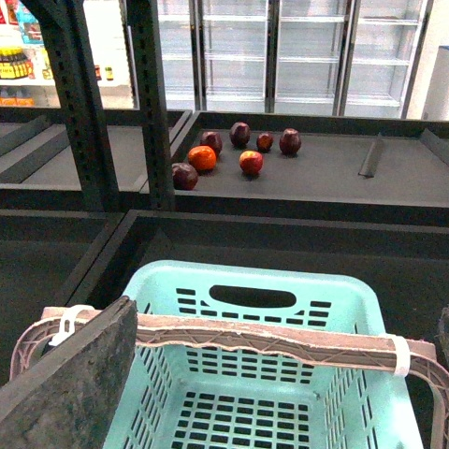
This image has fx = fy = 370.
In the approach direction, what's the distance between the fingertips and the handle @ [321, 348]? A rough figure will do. 9 centimetres
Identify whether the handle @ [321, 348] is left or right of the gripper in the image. right
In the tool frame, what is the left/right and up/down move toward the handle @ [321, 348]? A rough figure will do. right by 3 centimetres, down by 11 centimetres
